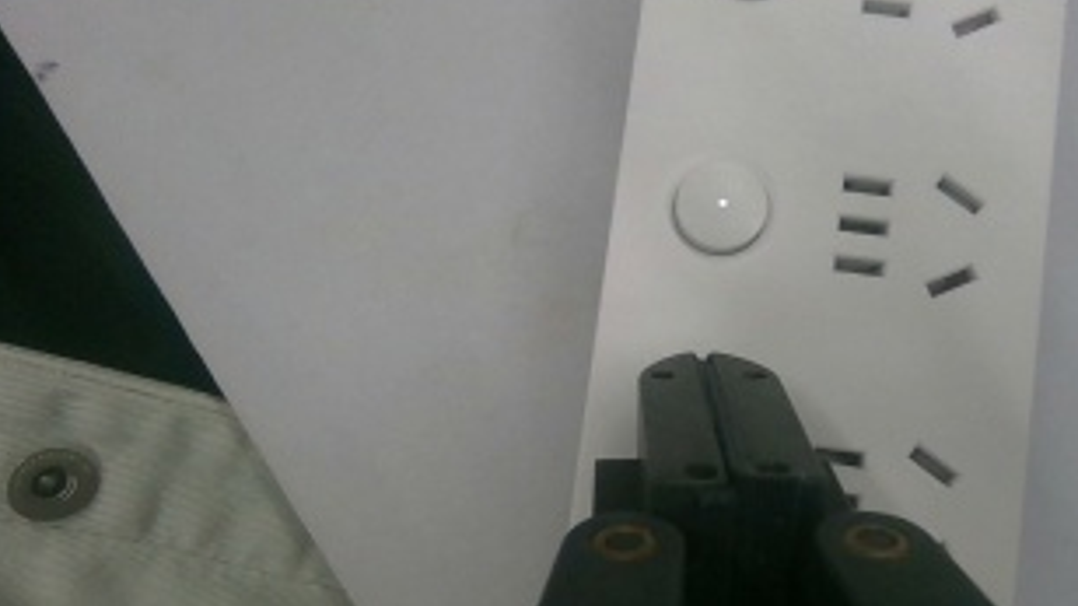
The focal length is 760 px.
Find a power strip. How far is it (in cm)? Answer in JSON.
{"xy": [827, 232], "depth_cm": 11.6}
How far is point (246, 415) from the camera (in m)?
0.145
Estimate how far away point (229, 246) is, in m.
0.150
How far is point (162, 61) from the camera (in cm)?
15.4
